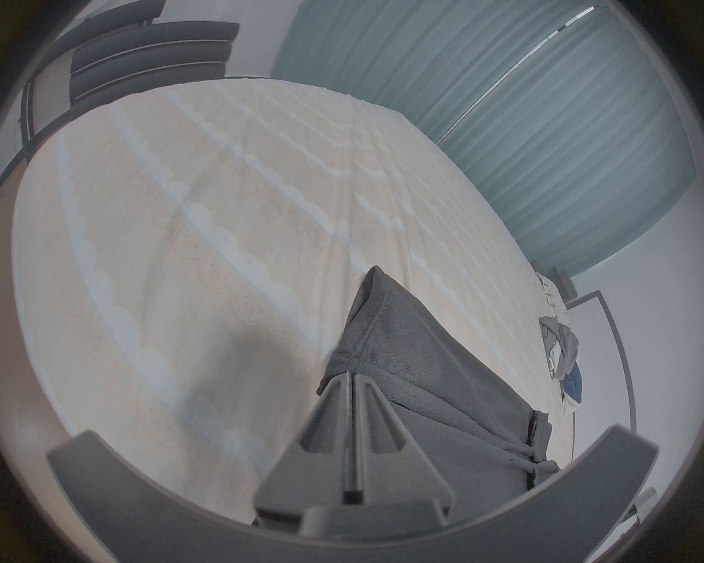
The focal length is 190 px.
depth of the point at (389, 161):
31.5 cm.
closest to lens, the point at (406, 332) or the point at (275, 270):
The point at (275, 270).
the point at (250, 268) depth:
11.0 cm.
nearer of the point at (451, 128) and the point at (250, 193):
The point at (250, 193).
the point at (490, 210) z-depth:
85.0 cm.
